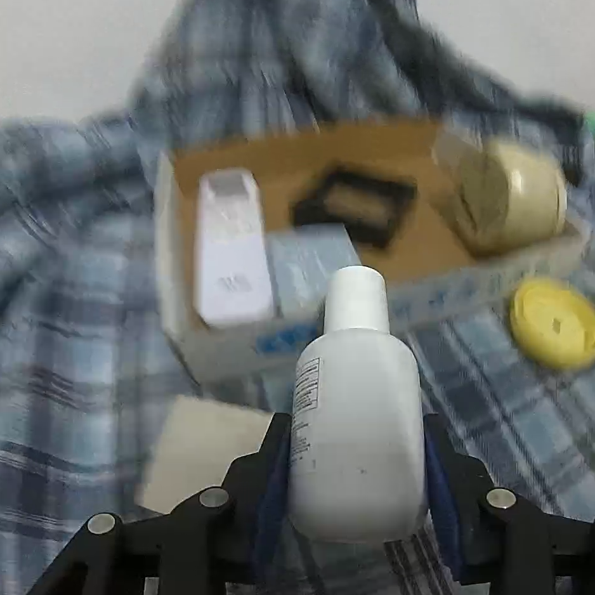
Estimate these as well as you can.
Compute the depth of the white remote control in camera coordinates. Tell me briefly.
7.7 in from the camera.
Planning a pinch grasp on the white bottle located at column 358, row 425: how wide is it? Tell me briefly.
roughly 1.4 in
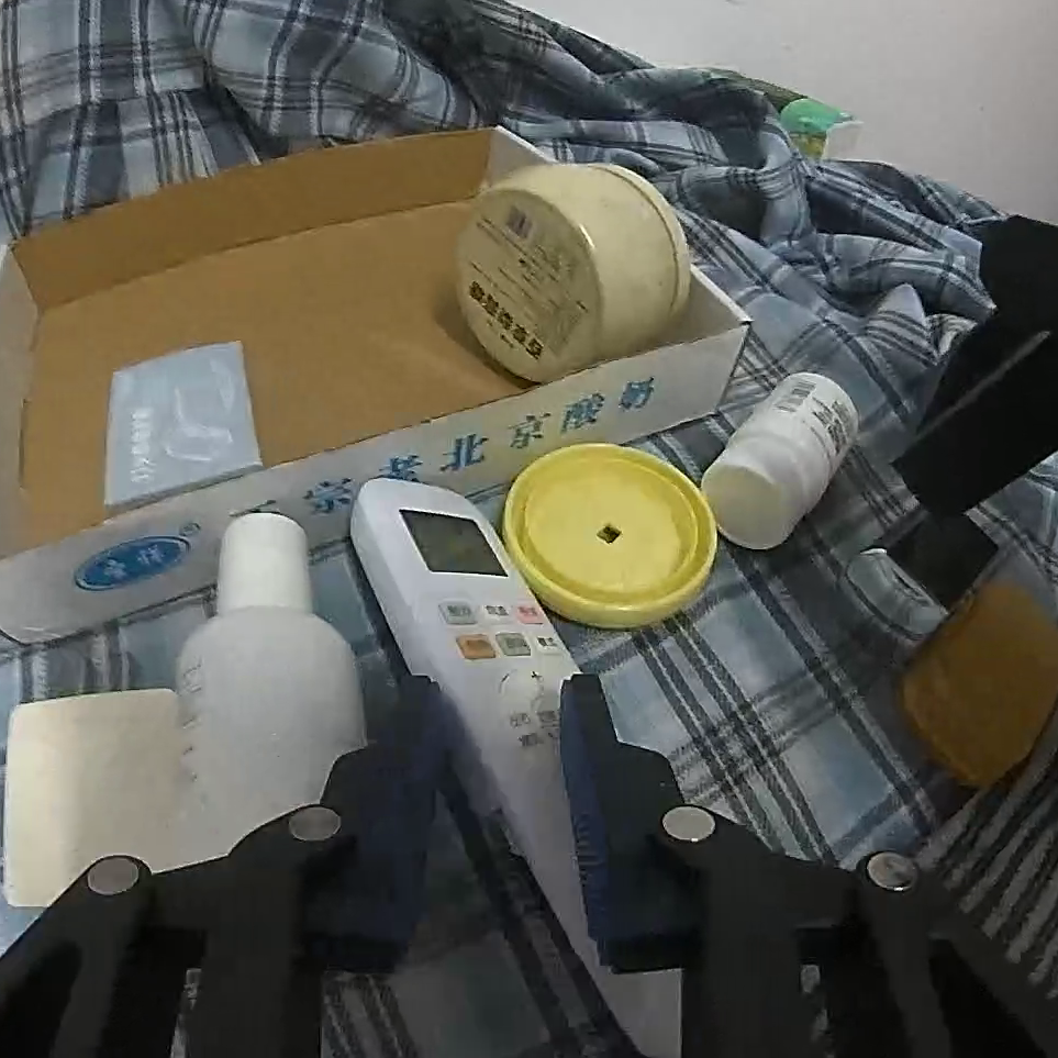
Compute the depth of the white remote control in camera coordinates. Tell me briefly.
5.5 in from the camera.
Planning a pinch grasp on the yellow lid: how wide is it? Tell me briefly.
roughly 2.2 in
